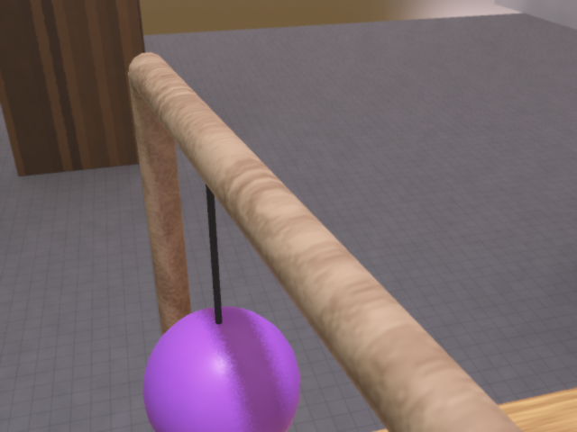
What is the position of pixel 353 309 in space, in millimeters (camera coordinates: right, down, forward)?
(11, 16, 103)

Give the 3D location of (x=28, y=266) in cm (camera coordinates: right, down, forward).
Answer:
(-82.7, 16.2, 196.3)

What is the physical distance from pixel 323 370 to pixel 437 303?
1.454ft

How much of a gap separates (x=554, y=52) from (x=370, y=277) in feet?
14.705

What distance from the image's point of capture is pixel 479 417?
0.082 m

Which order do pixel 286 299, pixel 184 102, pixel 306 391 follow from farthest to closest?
pixel 286 299, pixel 306 391, pixel 184 102

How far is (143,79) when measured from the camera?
8.34 inches

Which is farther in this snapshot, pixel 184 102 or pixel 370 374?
pixel 184 102

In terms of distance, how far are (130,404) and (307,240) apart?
1.482 m

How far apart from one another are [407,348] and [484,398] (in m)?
0.013

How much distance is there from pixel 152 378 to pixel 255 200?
0.333 feet

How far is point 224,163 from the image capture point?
0.151m

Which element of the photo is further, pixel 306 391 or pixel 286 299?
pixel 286 299

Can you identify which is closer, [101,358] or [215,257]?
[215,257]

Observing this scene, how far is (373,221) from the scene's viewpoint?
2213 millimetres

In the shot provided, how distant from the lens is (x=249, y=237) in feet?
0.442

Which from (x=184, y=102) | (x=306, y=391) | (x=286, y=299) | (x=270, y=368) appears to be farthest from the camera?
(x=286, y=299)

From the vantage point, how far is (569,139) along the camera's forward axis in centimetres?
286.2

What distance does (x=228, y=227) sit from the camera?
2.176 metres

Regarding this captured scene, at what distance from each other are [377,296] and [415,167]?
2550 mm

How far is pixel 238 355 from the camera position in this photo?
0.203 meters

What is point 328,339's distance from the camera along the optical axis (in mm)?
105

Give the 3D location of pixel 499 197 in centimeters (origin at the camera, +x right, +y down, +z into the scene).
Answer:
(80.9, -7.1, 237.4)
